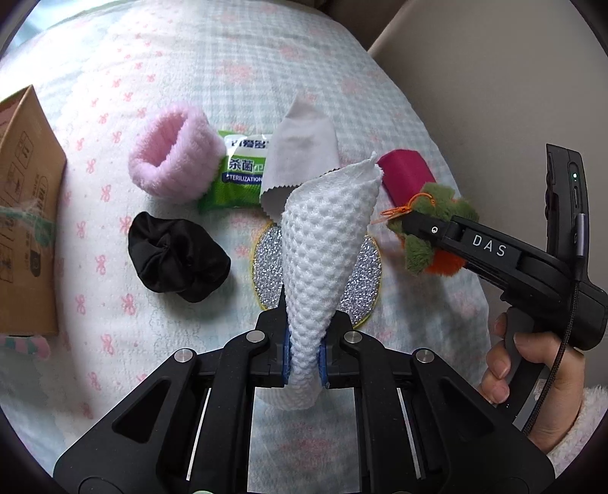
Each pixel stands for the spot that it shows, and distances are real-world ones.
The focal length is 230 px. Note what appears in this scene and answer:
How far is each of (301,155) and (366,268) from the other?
105mm

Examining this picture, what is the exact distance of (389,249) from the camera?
22.7cm

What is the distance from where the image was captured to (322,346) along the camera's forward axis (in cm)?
7.6

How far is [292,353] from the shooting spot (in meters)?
0.079

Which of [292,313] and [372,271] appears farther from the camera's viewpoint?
[372,271]

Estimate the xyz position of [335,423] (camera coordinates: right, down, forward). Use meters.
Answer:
(0.026, 0.158, 0.146)

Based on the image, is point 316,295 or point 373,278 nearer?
point 316,295

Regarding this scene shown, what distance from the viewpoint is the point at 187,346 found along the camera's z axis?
0.445 feet

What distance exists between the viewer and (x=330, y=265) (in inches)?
2.87

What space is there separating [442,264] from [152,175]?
0.710 ft

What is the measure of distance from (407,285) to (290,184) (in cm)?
15.5

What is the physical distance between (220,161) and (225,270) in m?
0.080

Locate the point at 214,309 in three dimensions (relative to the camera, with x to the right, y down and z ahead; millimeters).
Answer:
(-64, 55, 153)

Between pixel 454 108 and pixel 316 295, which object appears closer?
pixel 316 295

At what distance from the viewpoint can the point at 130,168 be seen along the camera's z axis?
0.122m

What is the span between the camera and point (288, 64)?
0.886 ft

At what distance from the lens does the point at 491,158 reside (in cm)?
35.6
